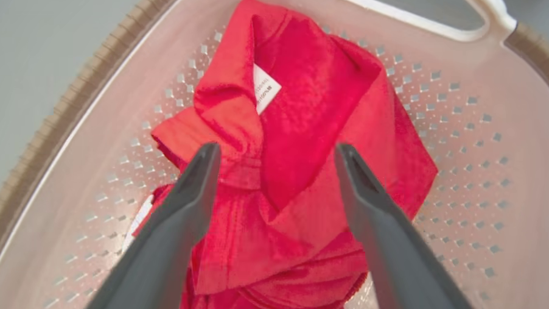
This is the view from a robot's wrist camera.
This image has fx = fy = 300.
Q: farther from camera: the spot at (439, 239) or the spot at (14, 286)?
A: spot at (439, 239)
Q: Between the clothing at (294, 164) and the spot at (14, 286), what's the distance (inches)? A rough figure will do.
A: 6
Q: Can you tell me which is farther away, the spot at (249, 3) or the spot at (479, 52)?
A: spot at (249, 3)
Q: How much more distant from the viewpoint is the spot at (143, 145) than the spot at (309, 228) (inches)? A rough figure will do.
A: 2
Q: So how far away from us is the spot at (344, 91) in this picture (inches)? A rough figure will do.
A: 7
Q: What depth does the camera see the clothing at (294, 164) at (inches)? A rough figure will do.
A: 7
